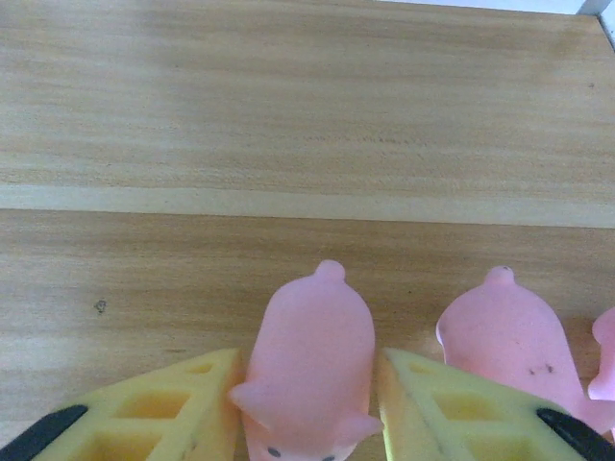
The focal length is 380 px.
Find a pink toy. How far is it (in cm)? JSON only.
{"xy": [302, 399], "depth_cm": 7.1}
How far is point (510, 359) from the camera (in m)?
0.087
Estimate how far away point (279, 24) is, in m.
0.167
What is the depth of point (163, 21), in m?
0.162
